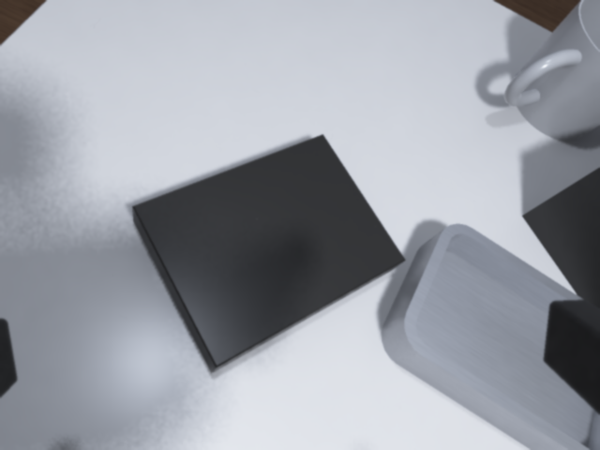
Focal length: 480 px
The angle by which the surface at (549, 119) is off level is 87 deg.
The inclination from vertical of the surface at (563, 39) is 3 deg.
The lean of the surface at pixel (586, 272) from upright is 0 deg.
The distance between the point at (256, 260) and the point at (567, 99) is 23.8cm.
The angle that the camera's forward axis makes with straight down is 29 deg.
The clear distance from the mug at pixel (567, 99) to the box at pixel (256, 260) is 12.8cm.
